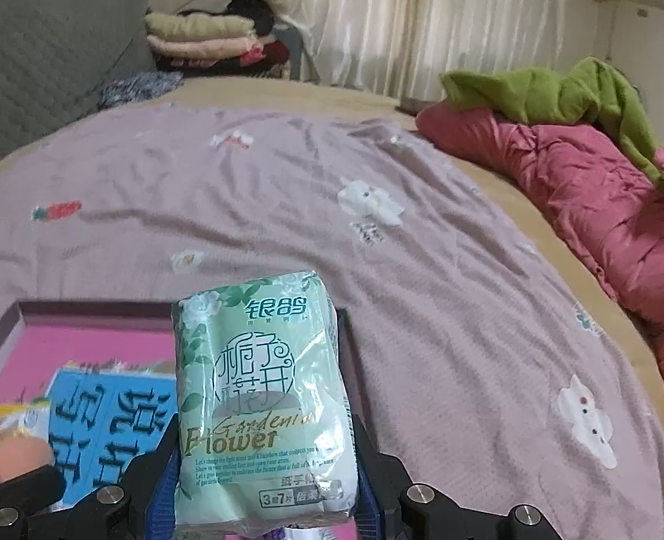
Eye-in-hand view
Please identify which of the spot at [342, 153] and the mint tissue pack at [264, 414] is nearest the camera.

the mint tissue pack at [264, 414]

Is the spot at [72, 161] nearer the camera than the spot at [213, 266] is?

no

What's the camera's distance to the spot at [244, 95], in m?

~1.112 m

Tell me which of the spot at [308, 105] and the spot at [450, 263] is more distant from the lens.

the spot at [308, 105]

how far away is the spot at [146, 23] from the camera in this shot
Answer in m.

~1.275 m

